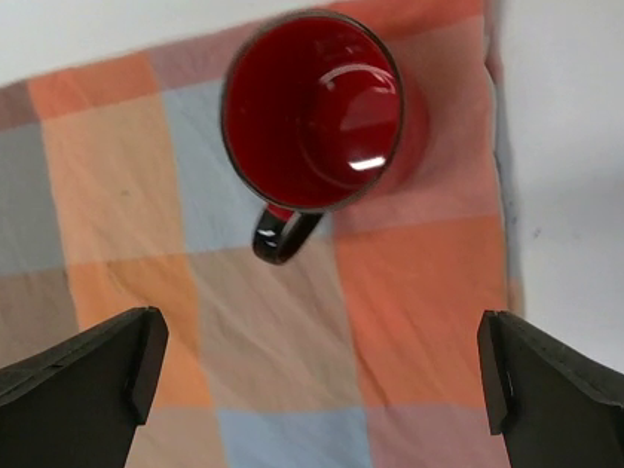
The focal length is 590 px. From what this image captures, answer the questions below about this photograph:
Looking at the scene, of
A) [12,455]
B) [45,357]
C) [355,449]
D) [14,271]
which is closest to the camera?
[12,455]

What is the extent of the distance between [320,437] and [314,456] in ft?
0.046

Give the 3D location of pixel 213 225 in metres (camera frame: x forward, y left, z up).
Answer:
(0.372, 0.062, 0.005)

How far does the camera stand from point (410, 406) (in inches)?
13.13

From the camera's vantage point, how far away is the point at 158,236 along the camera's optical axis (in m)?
0.387

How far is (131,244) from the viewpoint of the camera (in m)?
0.395

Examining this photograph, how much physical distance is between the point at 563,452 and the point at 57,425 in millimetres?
88

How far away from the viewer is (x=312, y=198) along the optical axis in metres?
0.293

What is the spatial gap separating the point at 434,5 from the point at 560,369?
253mm

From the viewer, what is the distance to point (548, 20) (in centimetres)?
29.6

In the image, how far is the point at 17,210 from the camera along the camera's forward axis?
43.0 cm

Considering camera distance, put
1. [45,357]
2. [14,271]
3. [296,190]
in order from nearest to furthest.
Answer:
[45,357] → [296,190] → [14,271]

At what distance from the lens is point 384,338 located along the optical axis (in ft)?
1.107

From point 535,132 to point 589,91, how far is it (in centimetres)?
3.3

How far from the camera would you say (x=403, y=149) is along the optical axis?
266 mm

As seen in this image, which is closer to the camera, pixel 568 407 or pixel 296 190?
pixel 568 407

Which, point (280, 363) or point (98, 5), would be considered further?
point (98, 5)

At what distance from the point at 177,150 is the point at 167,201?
33 millimetres

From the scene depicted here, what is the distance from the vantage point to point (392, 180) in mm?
306

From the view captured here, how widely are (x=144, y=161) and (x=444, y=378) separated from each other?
0.233 meters

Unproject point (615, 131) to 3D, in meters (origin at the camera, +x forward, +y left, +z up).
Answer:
(0.290, -0.155, 0.052)

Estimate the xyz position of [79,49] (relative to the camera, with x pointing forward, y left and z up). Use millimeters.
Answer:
(399, 155, 123)

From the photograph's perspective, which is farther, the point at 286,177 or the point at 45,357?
the point at 286,177
